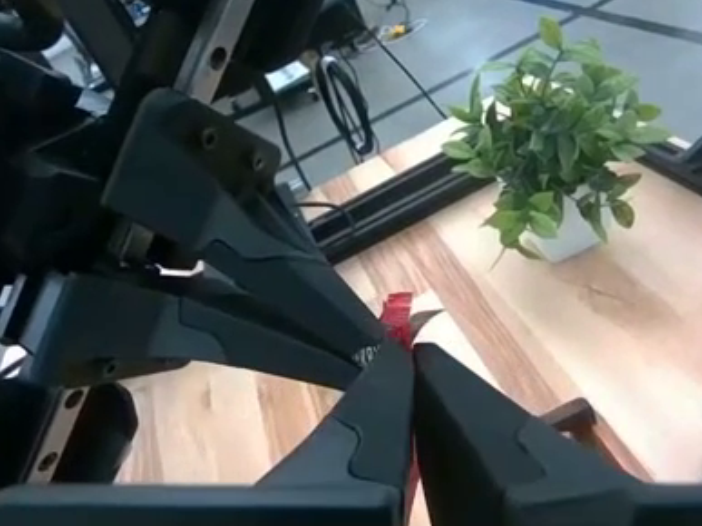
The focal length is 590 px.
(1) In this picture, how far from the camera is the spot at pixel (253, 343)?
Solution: About 13.6 cm from the camera.
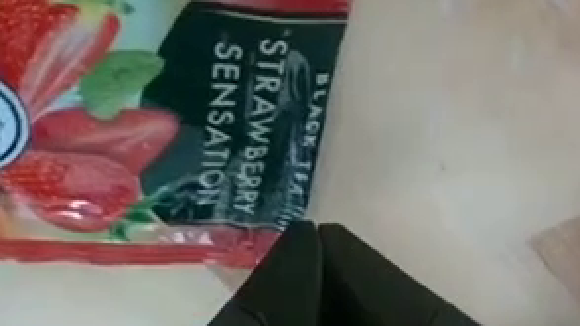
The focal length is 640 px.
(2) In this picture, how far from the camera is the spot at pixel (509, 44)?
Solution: About 10.7 cm from the camera.
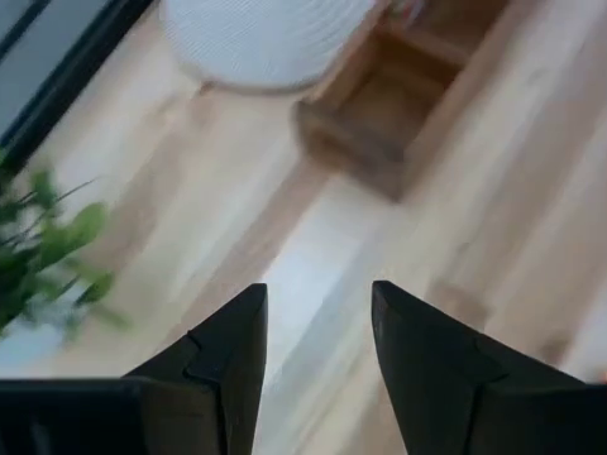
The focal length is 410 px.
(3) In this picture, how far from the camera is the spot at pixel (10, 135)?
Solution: About 32.0 cm from the camera.
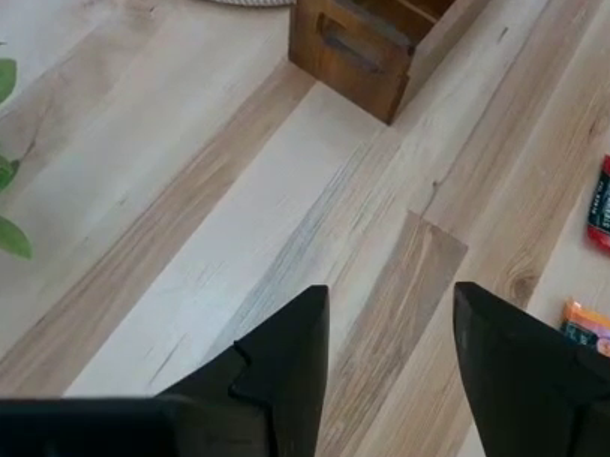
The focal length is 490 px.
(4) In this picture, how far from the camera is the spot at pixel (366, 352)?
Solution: About 24.9 cm from the camera.
